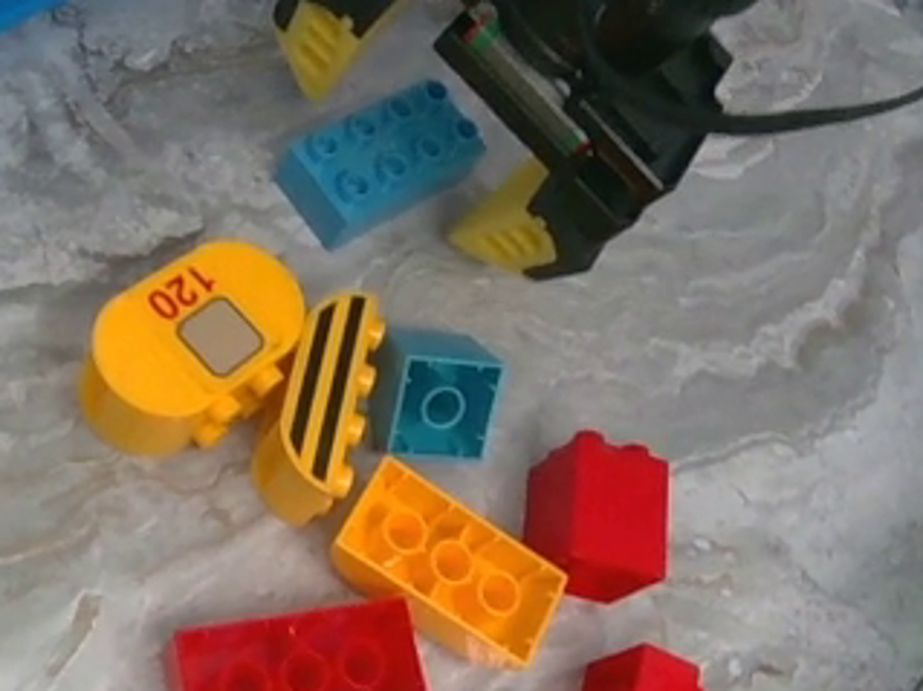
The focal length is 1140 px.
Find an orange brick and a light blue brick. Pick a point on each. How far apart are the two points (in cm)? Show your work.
Orange brick: at (447, 559), depth ≈ 31.8 cm
Light blue brick: at (380, 160), depth ≈ 35.7 cm
Offset across the image ≈ 12.4 cm
Depth offset = 35.7 − 31.8 = 3.9 cm
Total distance = √(offset across the image² + depth offset²) = √(12.4² + 3.9²) = 13.0 cm
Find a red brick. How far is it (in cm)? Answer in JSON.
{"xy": [302, 675], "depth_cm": 29.3}
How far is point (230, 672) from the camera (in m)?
0.287
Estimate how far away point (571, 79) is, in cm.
28.4
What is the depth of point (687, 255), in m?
0.418
